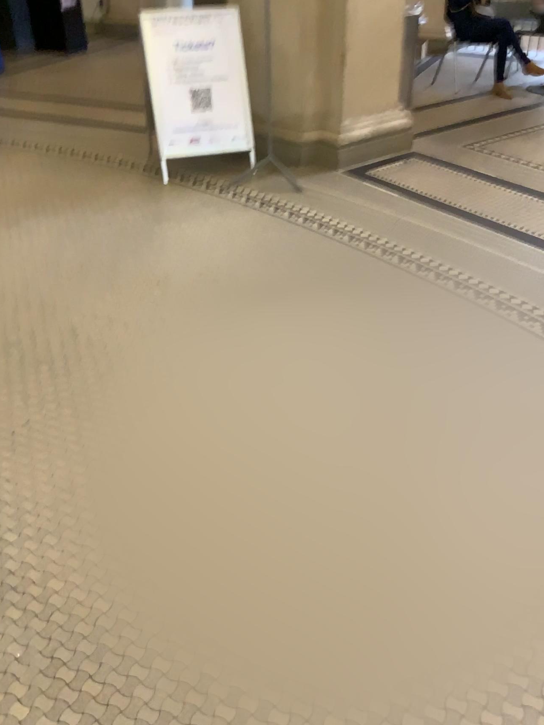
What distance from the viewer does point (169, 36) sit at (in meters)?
4.39

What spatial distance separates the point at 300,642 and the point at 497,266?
7.64 feet

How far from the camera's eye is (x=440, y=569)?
190cm

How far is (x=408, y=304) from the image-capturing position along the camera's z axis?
311cm

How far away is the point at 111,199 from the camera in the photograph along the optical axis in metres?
4.29

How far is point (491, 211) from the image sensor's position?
4.01 metres

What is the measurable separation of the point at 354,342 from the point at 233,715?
1629mm

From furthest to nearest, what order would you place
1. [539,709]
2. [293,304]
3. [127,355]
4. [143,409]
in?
1. [293,304]
2. [127,355]
3. [143,409]
4. [539,709]

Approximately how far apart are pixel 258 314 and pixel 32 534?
1.44 meters

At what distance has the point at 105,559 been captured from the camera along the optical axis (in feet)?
6.39

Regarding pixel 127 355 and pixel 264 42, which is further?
pixel 264 42

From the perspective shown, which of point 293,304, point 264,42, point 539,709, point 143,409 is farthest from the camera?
point 264,42

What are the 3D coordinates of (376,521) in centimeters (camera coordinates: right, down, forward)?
(31, 48, 205)

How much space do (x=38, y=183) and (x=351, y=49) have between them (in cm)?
233

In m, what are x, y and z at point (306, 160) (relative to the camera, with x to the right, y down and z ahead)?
(0.24, -1.41, 4.73)

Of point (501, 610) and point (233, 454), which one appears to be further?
point (233, 454)

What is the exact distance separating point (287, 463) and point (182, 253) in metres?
1.72

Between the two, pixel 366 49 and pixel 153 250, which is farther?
pixel 366 49

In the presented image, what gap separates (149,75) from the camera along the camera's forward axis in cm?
445

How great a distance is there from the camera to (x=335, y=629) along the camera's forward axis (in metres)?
1.75

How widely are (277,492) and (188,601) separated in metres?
0.47

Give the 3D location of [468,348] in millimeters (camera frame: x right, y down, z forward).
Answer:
(810, -55, 2794)

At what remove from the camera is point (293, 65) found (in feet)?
15.1
